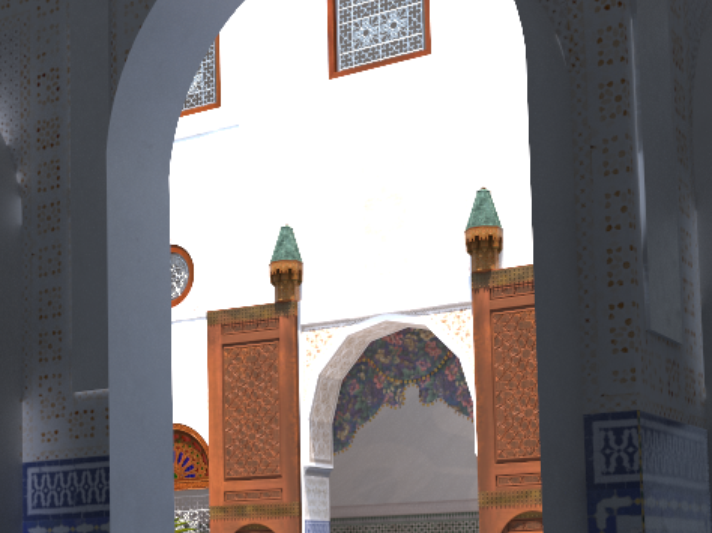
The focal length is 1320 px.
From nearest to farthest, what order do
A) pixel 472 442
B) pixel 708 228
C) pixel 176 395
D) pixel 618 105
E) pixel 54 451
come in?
1. pixel 618 105
2. pixel 708 228
3. pixel 54 451
4. pixel 176 395
5. pixel 472 442

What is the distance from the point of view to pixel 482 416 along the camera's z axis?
6.70m

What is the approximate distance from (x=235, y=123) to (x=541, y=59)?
6.33 metres

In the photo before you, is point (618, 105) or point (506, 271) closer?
point (618, 105)

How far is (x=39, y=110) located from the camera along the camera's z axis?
2231mm

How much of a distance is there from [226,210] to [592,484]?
6.33 meters

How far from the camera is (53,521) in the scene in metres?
2.06

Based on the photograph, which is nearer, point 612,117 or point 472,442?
point 612,117

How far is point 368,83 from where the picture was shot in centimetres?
750

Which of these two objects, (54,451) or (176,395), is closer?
(54,451)

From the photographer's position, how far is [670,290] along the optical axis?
177cm

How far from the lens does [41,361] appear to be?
2134 millimetres

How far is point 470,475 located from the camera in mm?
9239

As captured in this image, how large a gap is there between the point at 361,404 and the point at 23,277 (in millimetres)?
5363

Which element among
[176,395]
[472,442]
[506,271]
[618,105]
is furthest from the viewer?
[472,442]

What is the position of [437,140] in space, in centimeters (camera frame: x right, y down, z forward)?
(43, -66, 721)

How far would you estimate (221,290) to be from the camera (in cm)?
776

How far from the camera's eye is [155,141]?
203 cm

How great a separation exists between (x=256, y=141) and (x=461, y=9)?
1407 millimetres

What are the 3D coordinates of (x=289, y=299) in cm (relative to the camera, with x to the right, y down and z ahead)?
(-37, 19, 741)

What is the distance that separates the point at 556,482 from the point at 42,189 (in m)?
1.06

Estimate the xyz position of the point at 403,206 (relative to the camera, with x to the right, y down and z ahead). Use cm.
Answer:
(25, -31, 724)

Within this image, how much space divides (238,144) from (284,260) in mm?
869
